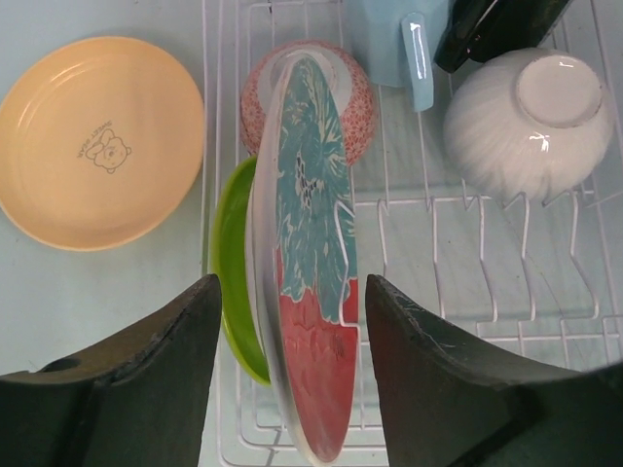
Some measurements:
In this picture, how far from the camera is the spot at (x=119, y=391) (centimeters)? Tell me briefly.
That's 6.3 cm.

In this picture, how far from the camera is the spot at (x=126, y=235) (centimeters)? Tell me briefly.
That's 34.6 cm.

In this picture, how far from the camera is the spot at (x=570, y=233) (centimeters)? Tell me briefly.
That's 35.0 cm.

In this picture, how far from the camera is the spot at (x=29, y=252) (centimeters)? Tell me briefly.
That's 36.7 cm.

